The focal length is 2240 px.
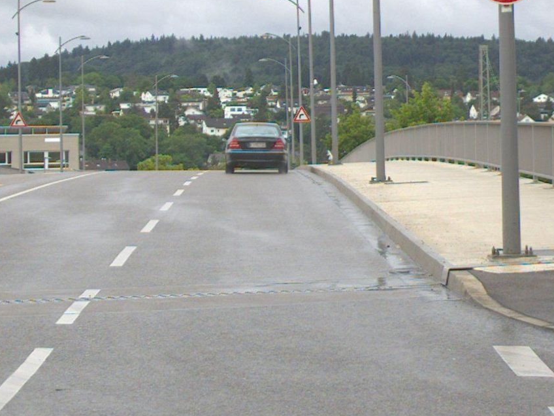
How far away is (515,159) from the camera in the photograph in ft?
141

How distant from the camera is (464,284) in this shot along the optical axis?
64.1ft

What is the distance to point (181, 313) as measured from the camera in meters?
17.3

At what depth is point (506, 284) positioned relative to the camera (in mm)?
18374

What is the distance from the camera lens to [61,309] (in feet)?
58.5

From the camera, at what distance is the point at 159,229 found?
2933cm

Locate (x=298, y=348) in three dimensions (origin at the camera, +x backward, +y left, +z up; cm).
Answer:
(-1524, -15, -95)

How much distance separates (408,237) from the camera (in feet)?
88.3

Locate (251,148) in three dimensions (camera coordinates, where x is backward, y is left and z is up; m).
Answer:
(-59.42, 0.67, 1.55)

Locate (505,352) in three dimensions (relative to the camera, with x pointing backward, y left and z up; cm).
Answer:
(-1542, -157, -99)

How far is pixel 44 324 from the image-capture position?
16.8 meters

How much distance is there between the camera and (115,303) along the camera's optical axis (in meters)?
18.6
